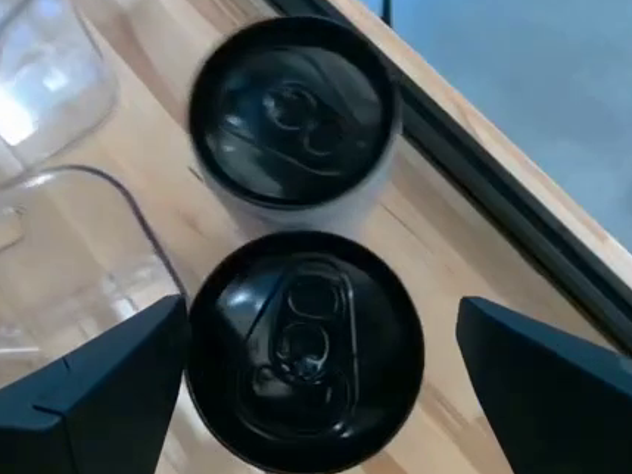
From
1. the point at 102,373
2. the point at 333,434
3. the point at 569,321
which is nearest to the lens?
the point at 102,373

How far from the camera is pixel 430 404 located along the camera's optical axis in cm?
25.3

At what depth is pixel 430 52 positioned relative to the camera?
1.273m

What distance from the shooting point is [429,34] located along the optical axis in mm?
1284

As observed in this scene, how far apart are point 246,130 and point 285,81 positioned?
1.7 centimetres

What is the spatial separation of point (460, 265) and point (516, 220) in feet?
0.124

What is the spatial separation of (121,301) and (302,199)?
187 mm

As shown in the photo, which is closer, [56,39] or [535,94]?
[56,39]

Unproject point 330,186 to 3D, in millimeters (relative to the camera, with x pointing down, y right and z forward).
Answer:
(-12, 3, 117)

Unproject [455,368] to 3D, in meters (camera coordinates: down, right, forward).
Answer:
(0.069, 0.073, 0.257)

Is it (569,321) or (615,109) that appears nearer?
(569,321)

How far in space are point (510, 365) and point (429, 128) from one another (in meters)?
0.209

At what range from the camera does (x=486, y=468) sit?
0.247 metres

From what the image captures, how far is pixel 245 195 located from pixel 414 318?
1.94 inches

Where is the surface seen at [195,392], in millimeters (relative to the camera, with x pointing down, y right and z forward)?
(35, -27, 106)

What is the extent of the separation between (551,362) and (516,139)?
49.64 inches

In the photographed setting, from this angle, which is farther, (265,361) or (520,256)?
(520,256)

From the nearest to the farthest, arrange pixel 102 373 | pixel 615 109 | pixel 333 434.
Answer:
pixel 102 373, pixel 333 434, pixel 615 109

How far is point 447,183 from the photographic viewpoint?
0.914 feet

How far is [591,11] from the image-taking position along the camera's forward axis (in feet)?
4.271

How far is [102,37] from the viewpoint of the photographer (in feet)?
0.984

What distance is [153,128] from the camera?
0.286 m

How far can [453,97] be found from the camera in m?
0.283
